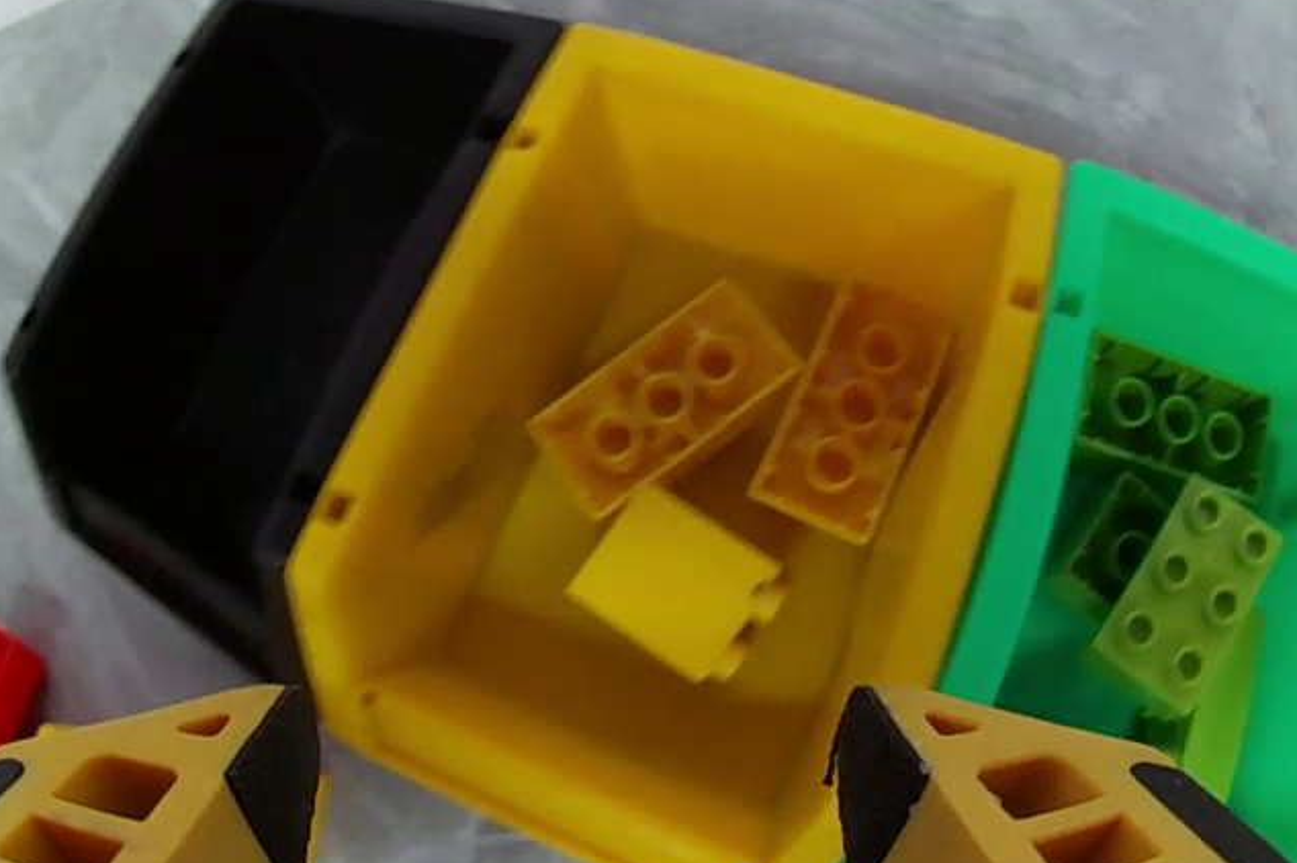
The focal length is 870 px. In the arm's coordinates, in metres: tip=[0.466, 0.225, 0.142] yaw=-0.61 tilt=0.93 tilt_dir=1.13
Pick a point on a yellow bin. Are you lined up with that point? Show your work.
Yellow bin: at (657, 168)
Going straight down, the gripper lands at: (690, 701)
Offset right in the image ~ 0.001 m
Offset up in the image ~ 0.134 m
Image right, in the arm's axes = (cos(yaw), sin(yaw)) = (cos(-0.61), sin(-0.61)) = (0.820, -0.573)
Image up, in the arm's axes = (-sin(yaw), cos(yaw)) = (0.573, 0.820)
Move = offset right * image right + offset up * image up = 0.001 * (0.820, -0.573) + 0.134 * (0.573, 0.820) = (0.078, 0.109) m
Target = tip + move = (0.466, 0.225) + (0.078, 0.109) = (0.544, 0.334) m
Distance to move = sqrt(0.078**2 + 0.109**2) = 0.134 m
Lined up (within 0.02 m)? 0.134 >= 0.02, so no
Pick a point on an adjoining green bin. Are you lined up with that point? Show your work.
Adjoining green bin: at (1156, 273)
Going straight down, the gripper lands at: (690, 701)
Offset right in the image ~ 0.119 m
Offset up in the image ~ 0.079 m
Image right, in the arm's axes = (cos(yaw), sin(yaw)) = (cos(-0.61), sin(-0.61)) = (0.820, -0.573)
Image up, in the arm's axes = (-sin(yaw), cos(yaw)) = (0.573, 0.820)
Move = offset right * image right + offset up * image up = 0.119 * (0.820, -0.573) + 0.079 * (0.573, 0.820) = (0.143, -0.003) m
Target = tip + move = (0.466, 0.225) + (0.143, -0.003) = (0.609, 0.222) m
Distance to move = sqrt(0.143**2 + (-0.003)**2) = 0.143 m
Lined up (within 0.02 m)? 0.143 >= 0.02, so no
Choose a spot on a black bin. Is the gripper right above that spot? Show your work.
Black bin: at (242, 268)
Going straight down, the gripper lands at: (690, 701)
Offset right in the image ~ -0.144 m
Offset up in the image ~ 0.136 m
Image right, in the arm's axes = (cos(yaw), sin(yaw)) = (cos(-0.61), sin(-0.61)) = (0.820, -0.573)
Image up, in the arm's axes = (-sin(yaw), cos(yaw)) = (0.573, 0.820)
Move = offset right * image right + offset up * image up = -0.144 * (0.820, -0.573) + 0.136 * (0.573, 0.820) = (-0.040, 0.194) m
Target = tip + move = (0.466, 0.225) + (-0.040, 0.194) = (0.426, 0.419) m
Distance to move = sqrt((-0.040)**2 + 0.194**2) = 0.198 m
Lined up (within 0.02 m)? 0.198 >= 0.02, so no
